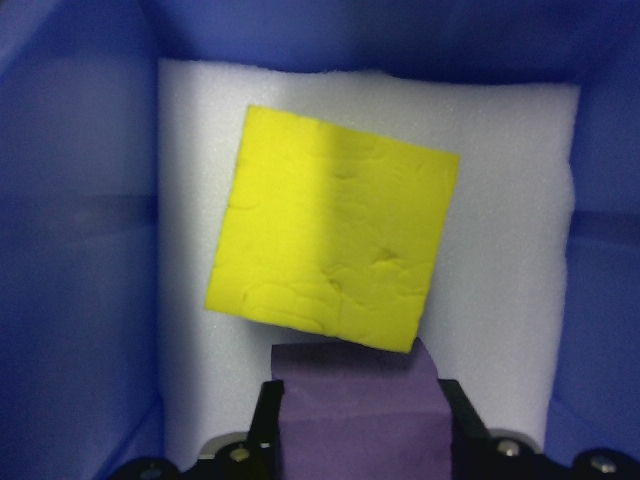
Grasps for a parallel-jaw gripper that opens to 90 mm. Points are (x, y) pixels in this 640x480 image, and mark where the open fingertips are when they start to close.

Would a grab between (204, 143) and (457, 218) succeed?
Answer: Yes

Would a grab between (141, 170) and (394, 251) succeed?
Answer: No

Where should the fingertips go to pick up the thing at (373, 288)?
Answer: [[203, 198], [442, 253]]

